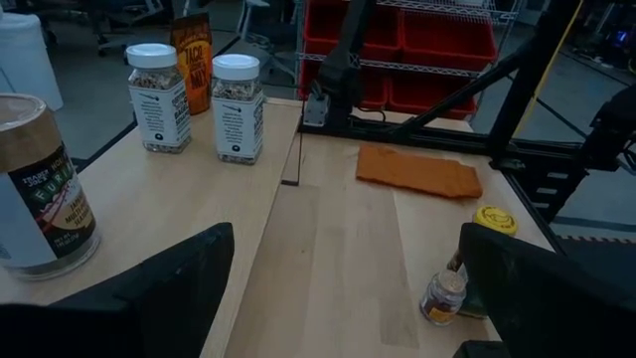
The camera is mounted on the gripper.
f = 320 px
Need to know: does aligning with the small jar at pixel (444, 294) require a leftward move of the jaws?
no
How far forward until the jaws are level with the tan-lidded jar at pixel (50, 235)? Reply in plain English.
Looks like 0.08 m.
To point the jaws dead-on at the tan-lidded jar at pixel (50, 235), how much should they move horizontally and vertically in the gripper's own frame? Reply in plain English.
You'd move 0.18 m left and 0.04 m down.
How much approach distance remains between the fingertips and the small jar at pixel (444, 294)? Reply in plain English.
0.19 m from the fingertips.
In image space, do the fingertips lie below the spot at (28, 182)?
Yes.
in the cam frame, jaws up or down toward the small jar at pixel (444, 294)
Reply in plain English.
Down, as the camera sees it.
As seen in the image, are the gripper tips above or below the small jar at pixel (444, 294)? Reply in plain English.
In the image, the gripper tips are above the small jar at pixel (444, 294).
